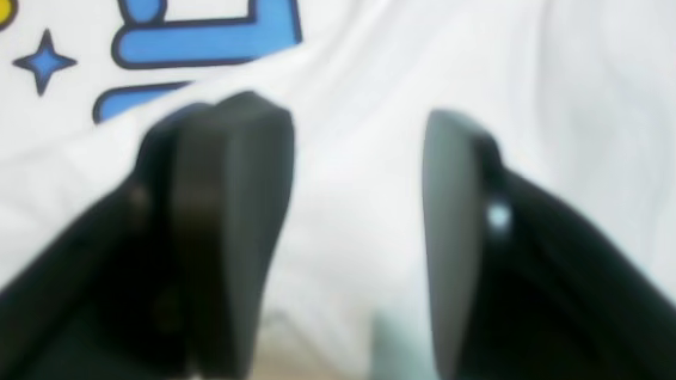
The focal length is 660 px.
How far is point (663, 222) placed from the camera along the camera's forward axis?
0.21 meters

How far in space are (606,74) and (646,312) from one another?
0.17m

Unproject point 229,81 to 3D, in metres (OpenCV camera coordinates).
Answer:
(-0.039, -0.039, 0.238)

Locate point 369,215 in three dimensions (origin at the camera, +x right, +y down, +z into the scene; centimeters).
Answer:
(1.1, 0.9, 22.5)

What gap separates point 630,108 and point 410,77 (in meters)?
0.07

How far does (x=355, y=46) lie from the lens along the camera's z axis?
23.4 centimetres

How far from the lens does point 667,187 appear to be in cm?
21.4

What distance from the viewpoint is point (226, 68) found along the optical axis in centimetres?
23.9

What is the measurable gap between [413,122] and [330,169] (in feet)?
0.11

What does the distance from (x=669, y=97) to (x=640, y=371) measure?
0.18 meters

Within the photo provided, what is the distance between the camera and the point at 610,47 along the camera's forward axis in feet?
0.73

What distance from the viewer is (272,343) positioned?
22.3 cm

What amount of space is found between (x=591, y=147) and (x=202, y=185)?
17.0 cm

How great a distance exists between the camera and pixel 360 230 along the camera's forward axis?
224 mm

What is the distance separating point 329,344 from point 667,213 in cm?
11.8

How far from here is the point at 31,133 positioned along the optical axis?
245mm

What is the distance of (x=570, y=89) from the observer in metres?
0.22

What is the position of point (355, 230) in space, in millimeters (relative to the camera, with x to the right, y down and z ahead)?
(6, 14, 225)
